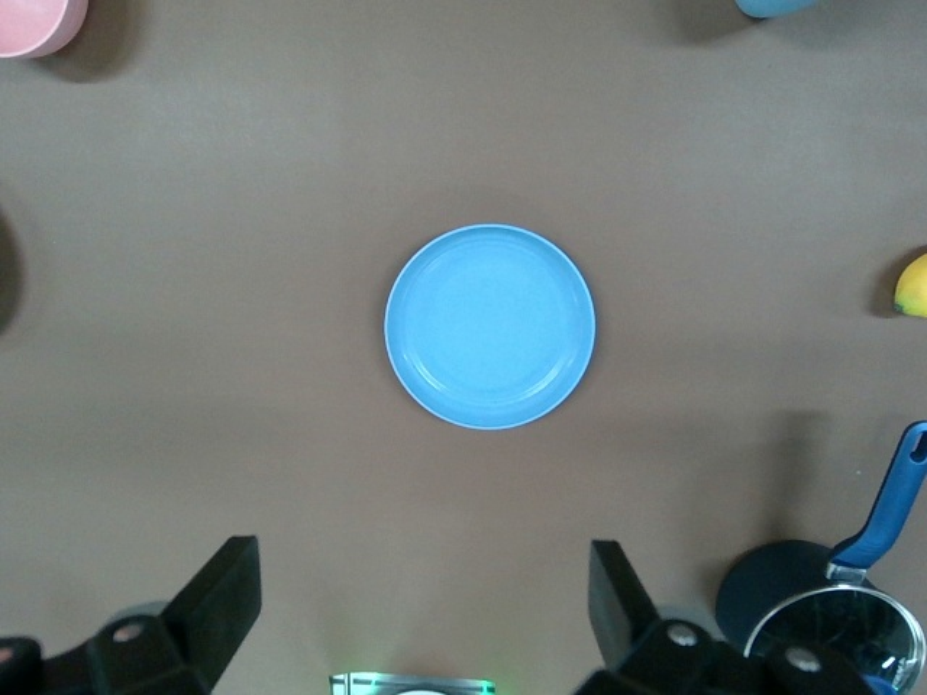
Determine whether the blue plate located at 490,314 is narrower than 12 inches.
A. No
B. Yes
B. Yes
